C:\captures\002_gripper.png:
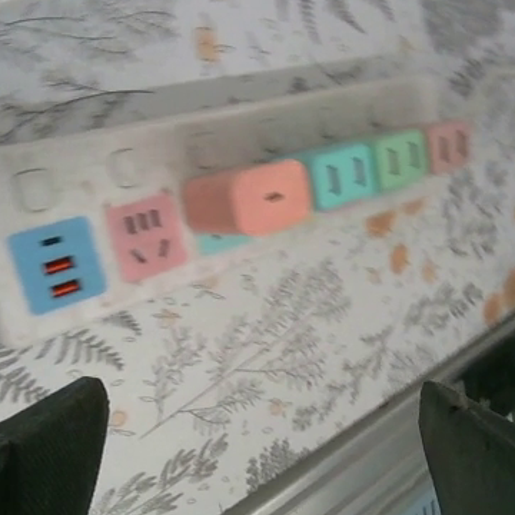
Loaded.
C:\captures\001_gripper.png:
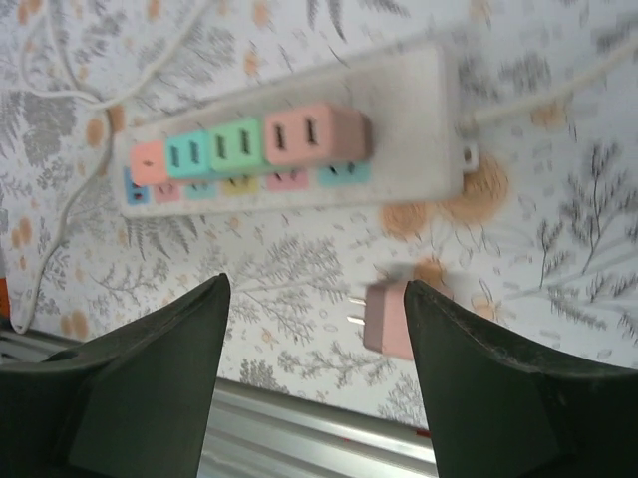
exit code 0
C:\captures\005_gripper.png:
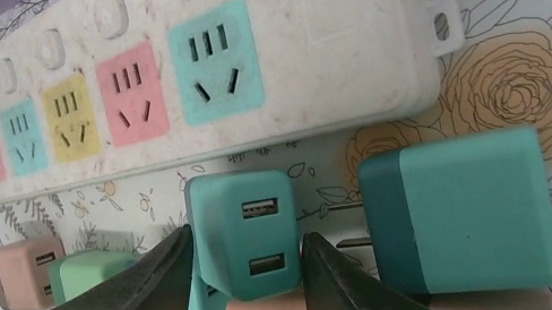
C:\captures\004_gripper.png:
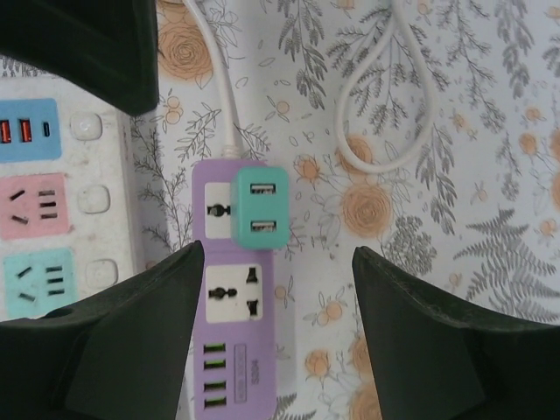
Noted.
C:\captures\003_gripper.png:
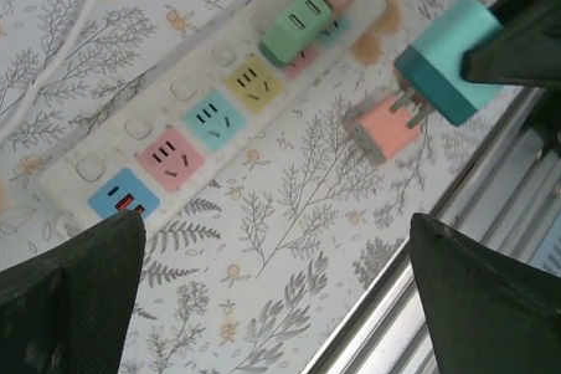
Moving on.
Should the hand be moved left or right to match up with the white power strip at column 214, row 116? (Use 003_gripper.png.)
Left.
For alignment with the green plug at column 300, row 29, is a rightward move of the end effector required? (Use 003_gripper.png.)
Yes.
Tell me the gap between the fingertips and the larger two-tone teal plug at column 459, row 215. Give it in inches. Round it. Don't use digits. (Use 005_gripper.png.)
Three inches.
